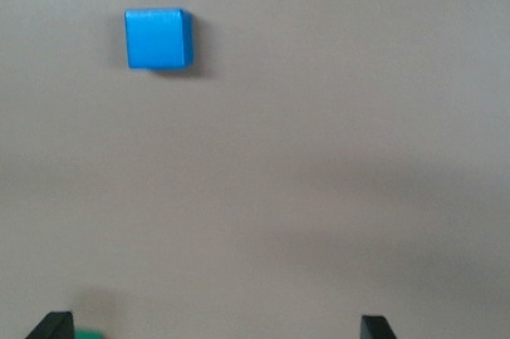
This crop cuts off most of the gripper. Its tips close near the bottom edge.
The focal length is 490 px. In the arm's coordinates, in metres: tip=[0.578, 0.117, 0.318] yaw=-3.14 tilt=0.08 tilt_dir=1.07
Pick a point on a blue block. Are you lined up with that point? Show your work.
Blue block: at (160, 32)
Going straight down, the gripper lands at: (252, 150)
Error right in the image: about -0.076 m
Error up in the image: about 0.113 m
Image right, in the arm's axes = (cos(yaw), sin(yaw)) = (cos(-3.14), sin(-3.14)) = (-1.000, -0.002)
Image up, in the arm's axes = (-sin(yaw), cos(yaw)) = (0.002, -1.000)
Move = error right * image right + error up * image up = -0.076 * (-1.000, -0.002) + 0.113 * (0.002, -1.000) = (0.076, -0.113) m
Target = tip + move = (0.578, 0.117) + (0.076, -0.113) = (0.654, 0.004) m
Distance to move = sqrt(0.076^2 + (-0.113)^2) = 0.136 m
Lined up (within 0.02 m)? 0.136 >= 0.02, so no
